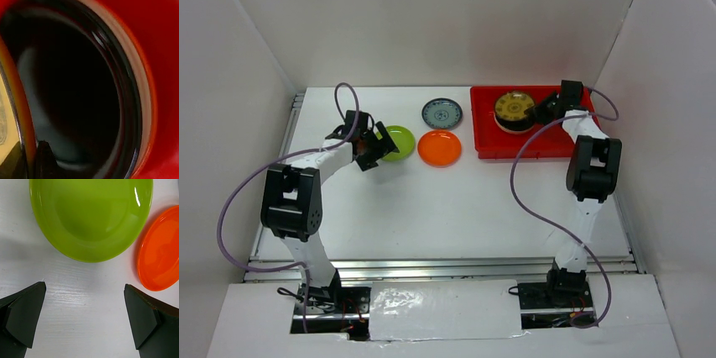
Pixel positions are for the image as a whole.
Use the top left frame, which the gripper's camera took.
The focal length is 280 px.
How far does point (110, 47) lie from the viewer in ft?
0.486

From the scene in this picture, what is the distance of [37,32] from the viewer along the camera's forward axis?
175mm

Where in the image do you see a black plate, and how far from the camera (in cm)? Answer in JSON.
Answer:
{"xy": [94, 99], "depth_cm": 17.1}

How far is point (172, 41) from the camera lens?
0.166 metres

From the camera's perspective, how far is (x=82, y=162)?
0.185 meters

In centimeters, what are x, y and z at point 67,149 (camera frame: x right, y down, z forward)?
(-1.5, 4.2, 19.2)

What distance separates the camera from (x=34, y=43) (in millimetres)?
181

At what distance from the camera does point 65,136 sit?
0.192 meters

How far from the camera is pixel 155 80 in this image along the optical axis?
177 millimetres

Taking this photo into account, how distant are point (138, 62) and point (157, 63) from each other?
0.027m

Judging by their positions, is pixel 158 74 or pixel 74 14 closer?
pixel 74 14

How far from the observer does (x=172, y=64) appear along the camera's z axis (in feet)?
0.552

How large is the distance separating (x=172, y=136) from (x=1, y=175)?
0.391ft

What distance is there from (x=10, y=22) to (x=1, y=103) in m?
0.056

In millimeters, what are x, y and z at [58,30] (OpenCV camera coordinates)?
(-19, -34, 167)

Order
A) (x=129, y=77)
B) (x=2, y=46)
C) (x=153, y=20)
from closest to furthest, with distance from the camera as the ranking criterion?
(x=2, y=46) < (x=129, y=77) < (x=153, y=20)

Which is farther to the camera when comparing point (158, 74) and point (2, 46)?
point (158, 74)

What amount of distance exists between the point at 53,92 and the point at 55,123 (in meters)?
0.023
